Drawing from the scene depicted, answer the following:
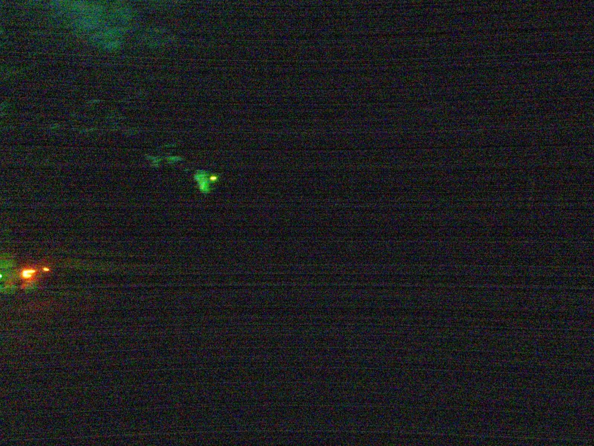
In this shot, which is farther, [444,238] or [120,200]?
[120,200]

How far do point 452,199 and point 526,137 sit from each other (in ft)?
6.30

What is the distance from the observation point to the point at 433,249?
33.1ft

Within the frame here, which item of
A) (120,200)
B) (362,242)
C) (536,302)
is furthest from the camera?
(120,200)

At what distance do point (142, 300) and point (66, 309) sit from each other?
1.46 metres

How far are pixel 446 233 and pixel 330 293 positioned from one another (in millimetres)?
4708

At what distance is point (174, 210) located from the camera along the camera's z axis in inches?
1008

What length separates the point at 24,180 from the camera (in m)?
7.98

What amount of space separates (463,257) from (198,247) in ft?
31.9

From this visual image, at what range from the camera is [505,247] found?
27.0ft

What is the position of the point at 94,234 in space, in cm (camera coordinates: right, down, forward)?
(-910, 49, 1624)

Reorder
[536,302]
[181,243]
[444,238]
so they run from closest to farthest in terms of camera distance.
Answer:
[536,302], [444,238], [181,243]

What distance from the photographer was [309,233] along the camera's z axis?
40.5 ft

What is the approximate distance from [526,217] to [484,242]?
1195 millimetres

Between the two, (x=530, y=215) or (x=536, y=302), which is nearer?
(x=536, y=302)

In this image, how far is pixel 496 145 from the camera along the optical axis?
8.42 metres

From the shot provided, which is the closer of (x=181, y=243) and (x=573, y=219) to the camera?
(x=573, y=219)

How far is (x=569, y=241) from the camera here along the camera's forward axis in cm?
820

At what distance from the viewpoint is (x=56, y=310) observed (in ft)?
22.9

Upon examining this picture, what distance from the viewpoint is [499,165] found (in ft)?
27.0

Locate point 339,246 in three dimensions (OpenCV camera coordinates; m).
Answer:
(1.23, 0.66, 10.50)

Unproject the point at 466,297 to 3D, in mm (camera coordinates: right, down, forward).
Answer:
(2462, 1044, 5337)

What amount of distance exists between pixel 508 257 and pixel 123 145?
12155 mm
